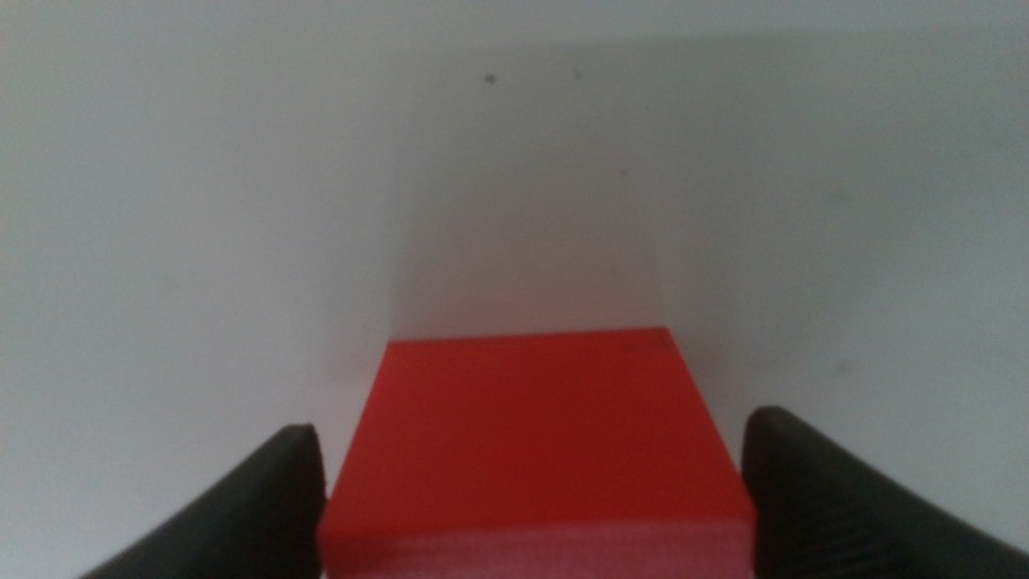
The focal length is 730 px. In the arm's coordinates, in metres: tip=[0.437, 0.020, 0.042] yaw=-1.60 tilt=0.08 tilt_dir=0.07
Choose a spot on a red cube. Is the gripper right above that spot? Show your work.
Red cube: at (539, 443)
Spot straight below the gripper: (545, 468)
Offset right in the image ≈ -0.001 m
Offset up in the image ≈ 0.009 m
Image right, in the arm's axes = (cos(yaw), sin(yaw)) = (cos(-1.60), sin(-1.60)) = (-0.029, -1.000)
Image up, in the arm's axes = (-sin(yaw), cos(yaw)) = (1.000, -0.029)
Move = offset right × image right + offset up × image up = -0.001 × (-0.029, -1.000) + 0.009 × (1.000, -0.029) = (0.009, 0.001) m
Target = tip + move = (0.437, 0.020) + (0.009, 0.001) = (0.446, 0.021) m
Distance to move = √(0.009² + 0.001²) = 0.009 m
Lined up (within 0.02 m)? 0.009 < 0.02, so yes
